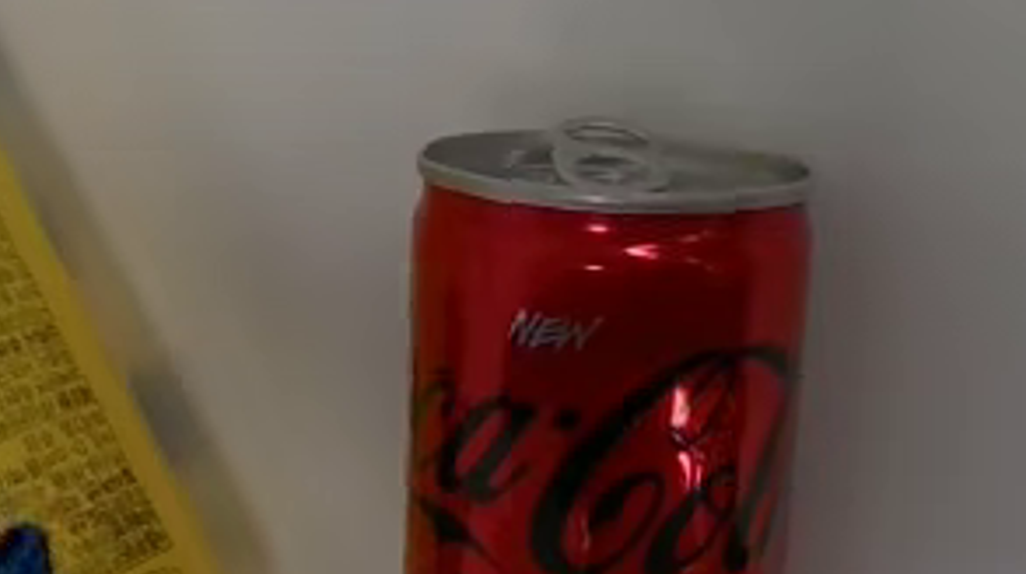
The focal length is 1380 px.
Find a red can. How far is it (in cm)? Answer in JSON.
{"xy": [604, 379], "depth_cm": 15.9}
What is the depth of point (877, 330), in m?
0.20
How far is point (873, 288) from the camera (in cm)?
19.8
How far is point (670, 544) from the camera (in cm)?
16.2
